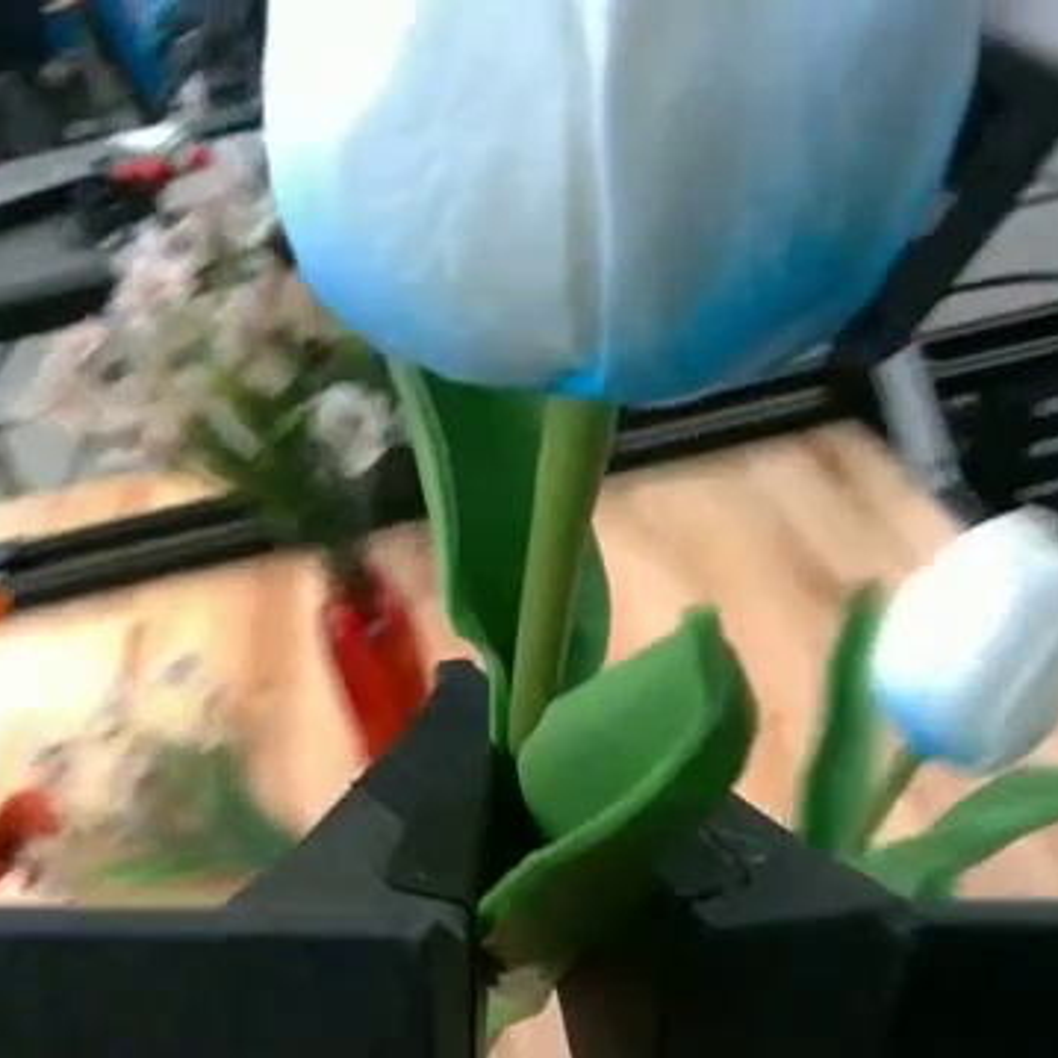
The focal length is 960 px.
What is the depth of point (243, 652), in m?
0.659
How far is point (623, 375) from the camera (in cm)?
6.9
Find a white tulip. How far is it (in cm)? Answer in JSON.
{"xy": [994, 617], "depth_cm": 15.5}
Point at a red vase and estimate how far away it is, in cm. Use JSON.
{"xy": [372, 646], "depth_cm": 50.0}
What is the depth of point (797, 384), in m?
0.765
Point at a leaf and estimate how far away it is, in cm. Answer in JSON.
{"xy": [838, 779], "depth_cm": 19.6}
